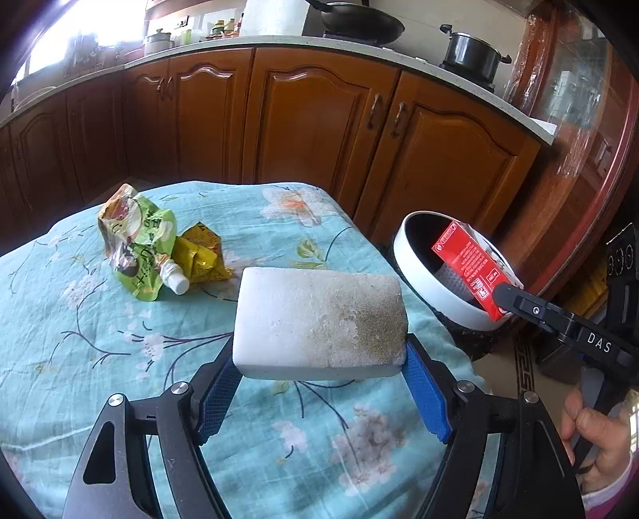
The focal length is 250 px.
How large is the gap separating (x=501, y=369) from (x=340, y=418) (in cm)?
97.4

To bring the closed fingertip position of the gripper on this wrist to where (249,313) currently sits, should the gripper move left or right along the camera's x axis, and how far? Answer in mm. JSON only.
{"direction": "left", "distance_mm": 31}

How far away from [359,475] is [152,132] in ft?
4.510

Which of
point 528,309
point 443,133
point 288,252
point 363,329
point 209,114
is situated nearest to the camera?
point 363,329

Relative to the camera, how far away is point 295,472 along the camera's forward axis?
0.125m

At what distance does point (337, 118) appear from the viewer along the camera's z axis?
61.6cm

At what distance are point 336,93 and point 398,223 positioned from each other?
0.460 metres

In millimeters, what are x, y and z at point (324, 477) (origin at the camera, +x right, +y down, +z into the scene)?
(0, 137, 125)

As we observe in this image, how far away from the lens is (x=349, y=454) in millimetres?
140

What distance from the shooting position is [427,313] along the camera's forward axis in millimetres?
240

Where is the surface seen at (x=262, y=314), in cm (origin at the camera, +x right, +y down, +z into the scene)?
(-2.6, 1.7, 9.9)

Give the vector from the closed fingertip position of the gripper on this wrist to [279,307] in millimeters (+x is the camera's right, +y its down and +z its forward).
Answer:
(-18, -21, -29)

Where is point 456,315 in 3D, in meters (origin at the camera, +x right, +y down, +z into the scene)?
(0.141, 0.044, 0.235)

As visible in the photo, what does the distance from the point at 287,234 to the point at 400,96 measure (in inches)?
21.55

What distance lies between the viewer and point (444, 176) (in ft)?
2.045

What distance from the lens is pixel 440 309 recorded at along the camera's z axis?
0.241m

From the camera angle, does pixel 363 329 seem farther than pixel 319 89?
No

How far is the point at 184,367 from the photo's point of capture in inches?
6.23

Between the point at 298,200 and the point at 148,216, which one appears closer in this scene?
the point at 148,216

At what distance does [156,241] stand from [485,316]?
1.069 ft

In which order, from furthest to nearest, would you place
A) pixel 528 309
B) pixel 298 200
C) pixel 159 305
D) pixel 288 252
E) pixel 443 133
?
pixel 443 133 > pixel 298 200 > pixel 288 252 > pixel 159 305 > pixel 528 309

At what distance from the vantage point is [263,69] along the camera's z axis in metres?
0.557

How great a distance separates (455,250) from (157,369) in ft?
0.814

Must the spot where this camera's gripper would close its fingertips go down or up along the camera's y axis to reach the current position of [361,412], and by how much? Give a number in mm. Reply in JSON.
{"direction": "down", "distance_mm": 69}

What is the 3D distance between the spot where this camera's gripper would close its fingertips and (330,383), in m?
0.068

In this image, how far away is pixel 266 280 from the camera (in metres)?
0.108
